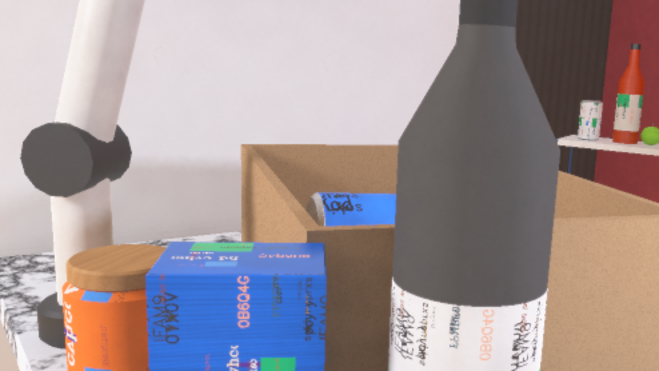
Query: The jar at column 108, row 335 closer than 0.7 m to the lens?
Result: yes
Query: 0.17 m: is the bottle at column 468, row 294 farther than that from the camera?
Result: yes
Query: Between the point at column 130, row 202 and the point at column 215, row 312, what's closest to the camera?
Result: the point at column 215, row 312
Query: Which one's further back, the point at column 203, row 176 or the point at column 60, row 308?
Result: the point at column 203, row 176
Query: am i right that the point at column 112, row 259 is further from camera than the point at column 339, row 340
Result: yes
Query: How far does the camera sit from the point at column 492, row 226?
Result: about 0.340 m
